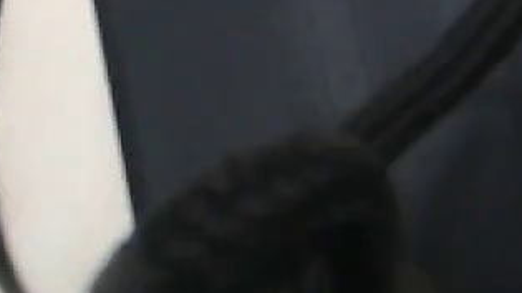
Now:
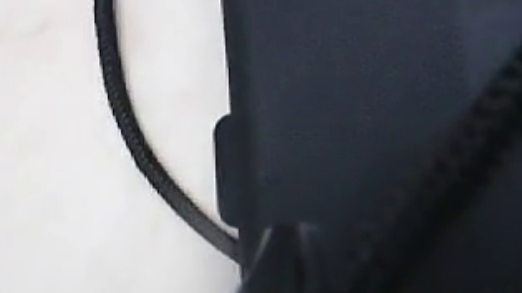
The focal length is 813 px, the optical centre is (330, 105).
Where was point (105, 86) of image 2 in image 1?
out of view
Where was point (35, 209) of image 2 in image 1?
out of view
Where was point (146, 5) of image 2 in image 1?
[20, 176]
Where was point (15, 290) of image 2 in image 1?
out of view
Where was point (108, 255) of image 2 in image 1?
out of view
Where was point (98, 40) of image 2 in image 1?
out of view
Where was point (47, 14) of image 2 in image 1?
out of view
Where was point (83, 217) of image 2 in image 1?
out of view
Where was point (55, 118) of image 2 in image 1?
out of view
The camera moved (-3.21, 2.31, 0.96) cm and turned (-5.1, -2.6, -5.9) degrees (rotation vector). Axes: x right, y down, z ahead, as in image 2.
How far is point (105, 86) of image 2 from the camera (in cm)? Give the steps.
Match in image 1: out of view, so can't triangulate
Depth ≈ 27.8 cm
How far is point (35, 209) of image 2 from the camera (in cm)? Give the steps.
Match in image 1: out of view, so can't triangulate
Depth ≈ 28.0 cm
